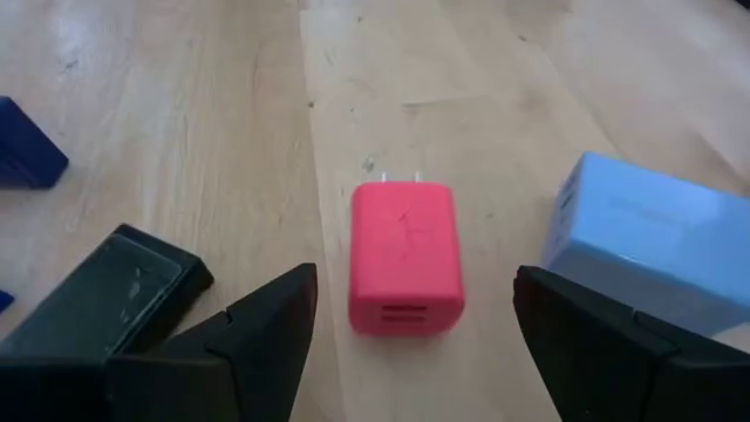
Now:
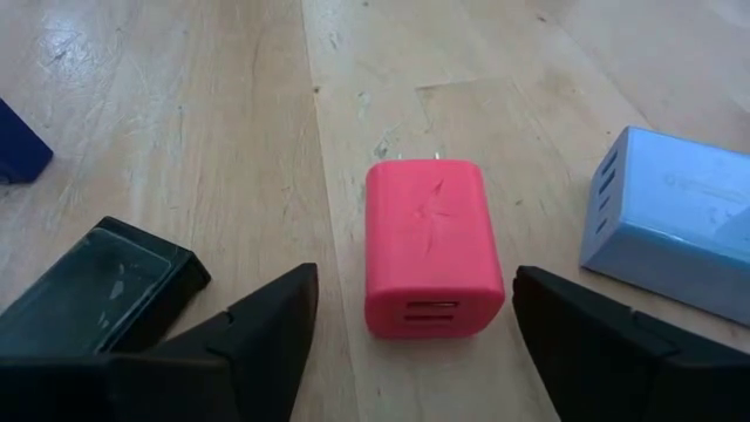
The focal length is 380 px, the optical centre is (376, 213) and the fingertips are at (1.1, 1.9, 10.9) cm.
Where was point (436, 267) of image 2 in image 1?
[409, 277]
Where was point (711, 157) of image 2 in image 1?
[660, 183]
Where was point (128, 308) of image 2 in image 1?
[144, 306]
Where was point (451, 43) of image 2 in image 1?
[438, 61]
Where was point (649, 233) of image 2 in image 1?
[598, 250]
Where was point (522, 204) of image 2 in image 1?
[492, 217]
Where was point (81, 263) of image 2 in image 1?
[101, 266]
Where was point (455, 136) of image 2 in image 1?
[437, 151]
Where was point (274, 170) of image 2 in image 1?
[272, 181]
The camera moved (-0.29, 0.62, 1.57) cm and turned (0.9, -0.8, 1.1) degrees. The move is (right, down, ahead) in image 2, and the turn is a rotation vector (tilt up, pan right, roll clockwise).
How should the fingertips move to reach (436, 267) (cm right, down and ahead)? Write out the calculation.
In image 1: (409, 277)
Lens distortion: small
Without the rotation = (409, 277) rotated by (-0.9, 0.8, -1.1) degrees = (416, 283)
Parallax in x = 416 - 436 = -20 px
Pixels from centre = 416 - 376 = 40 px
Depth = (focal length * move right - pixels from centre * move ahead) / parallax = (380 * (-0.29) - 40 * 1.57) / (-20) = (-110.2 - 62.8) / (-20) = -173 / (-20) = 8.7 cm
Right of the camera = (x - centre x) * depth / focal length = (436 - 376) * 8.7 / 380 = 1.4 cm
Down from the camera = (y - centre y) * depth / focal length = (267 - 213) * 8.7 / 380 = 1.2 cm
Offset = (right, down, depth) - fingertips = (1.4, 1.2, 8.7) - (1.1, 1.9, 10.9) = (0.3, -0.7, -2.2) cm
Between the fingers? maybe
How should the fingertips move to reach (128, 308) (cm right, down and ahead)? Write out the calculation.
In image 1: (144, 306)
Lens distortion: small
Without the rotation = (144, 306) rotated by (-0.9, 0.8, -1.1) degrees = (152, 316)
Parallax in x = 152 - 128 = 24 px
Pixels from centre = 152 - 376 = -224 px
Depth = (focal length * move right - pixels from centre * move ahead) / parallax = (380 * (-0.29) - (-224) * 1.57) / 24 = (-110.2 - (-351.68)) / 24 = 241.48 / 24 = 10.1 cm
Right of the camera = (x - centre x) * depth / focal length = (128 - 376) * 10.1 / 380 = -6.6 cm
Down from the camera = (y - centre y) * depth / focal length = (308 - 213) * 10.1 / 380 = 2.5 cm
Offset = (right, down, depth) - fingertips = (-6.6, 2.5, 10.1) - (1.1, 1.9, 10.9) = (-7.7, 0.6, -0.8) cm
Between the fingers? no
